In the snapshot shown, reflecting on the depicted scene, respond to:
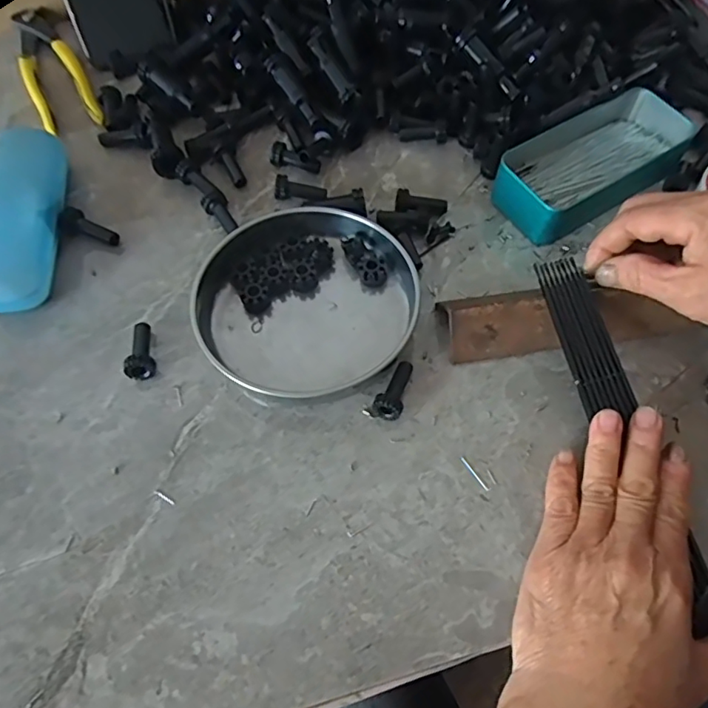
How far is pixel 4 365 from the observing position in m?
0.366

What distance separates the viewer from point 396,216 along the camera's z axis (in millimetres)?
411

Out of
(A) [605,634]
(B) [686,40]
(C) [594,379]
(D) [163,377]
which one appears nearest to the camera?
(A) [605,634]

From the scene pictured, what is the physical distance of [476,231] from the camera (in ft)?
1.361

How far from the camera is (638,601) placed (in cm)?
24.1

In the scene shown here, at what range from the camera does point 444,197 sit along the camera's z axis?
43.1cm

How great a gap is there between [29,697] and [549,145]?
493mm

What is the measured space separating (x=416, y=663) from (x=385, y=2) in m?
0.499

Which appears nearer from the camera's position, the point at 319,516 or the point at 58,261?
the point at 319,516

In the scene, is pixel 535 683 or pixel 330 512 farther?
pixel 330 512

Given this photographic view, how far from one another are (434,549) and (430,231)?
0.225 metres

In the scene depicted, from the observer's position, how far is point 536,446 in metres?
0.325

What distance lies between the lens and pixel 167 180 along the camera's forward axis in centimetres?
44.5

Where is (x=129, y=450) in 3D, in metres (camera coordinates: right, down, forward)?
(-0.132, 0.058, 0.331)

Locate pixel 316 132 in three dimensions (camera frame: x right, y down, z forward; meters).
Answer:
(-0.029, -0.174, 0.448)

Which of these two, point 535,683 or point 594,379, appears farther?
point 594,379

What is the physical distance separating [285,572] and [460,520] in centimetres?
10.0

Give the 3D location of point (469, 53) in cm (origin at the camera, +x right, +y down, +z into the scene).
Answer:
(9.5, -24.3, 46.1)

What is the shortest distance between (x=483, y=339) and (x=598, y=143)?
22.5 cm

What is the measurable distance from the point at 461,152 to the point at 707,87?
23.9 centimetres

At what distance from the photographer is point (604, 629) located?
239 mm

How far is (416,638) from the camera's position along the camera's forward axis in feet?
0.898

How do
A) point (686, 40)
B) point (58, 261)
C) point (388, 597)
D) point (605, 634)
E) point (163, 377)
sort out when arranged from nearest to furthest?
point (605, 634) → point (388, 597) → point (163, 377) → point (58, 261) → point (686, 40)
